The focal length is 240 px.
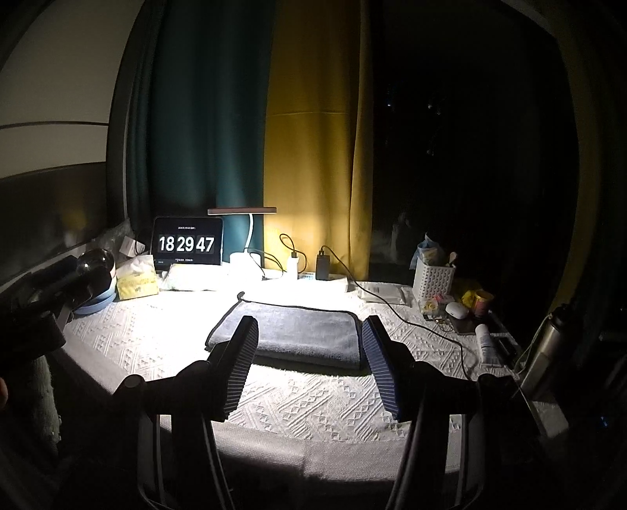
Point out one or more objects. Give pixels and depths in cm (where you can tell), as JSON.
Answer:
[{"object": "white basket", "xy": [433, 280], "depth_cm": 60.0}, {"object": "metal bottle", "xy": [545, 353]}]

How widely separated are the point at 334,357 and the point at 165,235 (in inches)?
24.98

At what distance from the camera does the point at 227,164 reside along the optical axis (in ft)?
2.151

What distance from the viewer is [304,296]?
651mm

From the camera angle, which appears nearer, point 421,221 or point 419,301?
point 419,301

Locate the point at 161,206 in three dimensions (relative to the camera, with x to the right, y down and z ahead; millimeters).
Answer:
(-537, -179, 733)

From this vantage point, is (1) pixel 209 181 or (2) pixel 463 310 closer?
(2) pixel 463 310

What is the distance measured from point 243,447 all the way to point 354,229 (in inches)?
23.23

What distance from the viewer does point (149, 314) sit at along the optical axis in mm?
470

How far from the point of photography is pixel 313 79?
52.2cm

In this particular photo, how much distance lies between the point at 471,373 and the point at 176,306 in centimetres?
67.7

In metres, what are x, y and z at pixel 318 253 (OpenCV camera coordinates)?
(0.021, -0.009, 0.729)

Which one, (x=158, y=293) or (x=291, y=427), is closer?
(x=291, y=427)

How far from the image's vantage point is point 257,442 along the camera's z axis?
0.242m

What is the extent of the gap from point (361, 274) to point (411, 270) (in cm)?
16.3

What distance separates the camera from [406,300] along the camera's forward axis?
630 millimetres

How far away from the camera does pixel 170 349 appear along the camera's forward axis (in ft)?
1.263

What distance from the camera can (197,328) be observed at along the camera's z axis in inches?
18.30
